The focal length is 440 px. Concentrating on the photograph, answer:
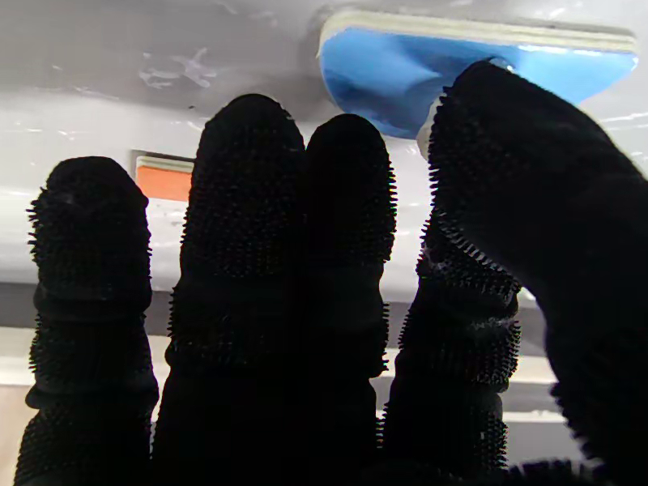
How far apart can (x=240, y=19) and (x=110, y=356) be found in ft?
0.272

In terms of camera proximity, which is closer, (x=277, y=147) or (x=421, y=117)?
(x=277, y=147)

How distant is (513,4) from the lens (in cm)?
6.3

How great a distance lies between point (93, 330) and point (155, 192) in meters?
0.049

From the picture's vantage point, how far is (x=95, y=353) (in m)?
0.103

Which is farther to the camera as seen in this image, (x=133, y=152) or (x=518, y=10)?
(x=133, y=152)

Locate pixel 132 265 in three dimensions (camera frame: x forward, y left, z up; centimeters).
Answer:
(10.4, 4.6, -0.5)

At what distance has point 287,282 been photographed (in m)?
0.094

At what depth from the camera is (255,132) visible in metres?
0.082

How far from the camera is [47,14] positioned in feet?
0.213

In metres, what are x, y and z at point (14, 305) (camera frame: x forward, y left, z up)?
(0.488, 0.354, -0.072)

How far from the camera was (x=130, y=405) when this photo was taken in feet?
0.349

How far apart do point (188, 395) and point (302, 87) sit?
6.8 cm

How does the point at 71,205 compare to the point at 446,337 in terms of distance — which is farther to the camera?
the point at 446,337

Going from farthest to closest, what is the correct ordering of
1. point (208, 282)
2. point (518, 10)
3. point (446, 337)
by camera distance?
1. point (446, 337)
2. point (208, 282)
3. point (518, 10)

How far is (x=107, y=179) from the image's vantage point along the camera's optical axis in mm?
94

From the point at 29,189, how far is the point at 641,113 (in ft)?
0.585

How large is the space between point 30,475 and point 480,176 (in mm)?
112

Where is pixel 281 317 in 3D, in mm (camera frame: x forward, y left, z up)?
(94, 9, -16)

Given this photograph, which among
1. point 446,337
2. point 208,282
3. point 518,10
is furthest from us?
point 446,337

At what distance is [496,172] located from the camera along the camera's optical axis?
0.068 metres

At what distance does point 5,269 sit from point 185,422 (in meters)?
0.384

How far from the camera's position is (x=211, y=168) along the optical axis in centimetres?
8.3
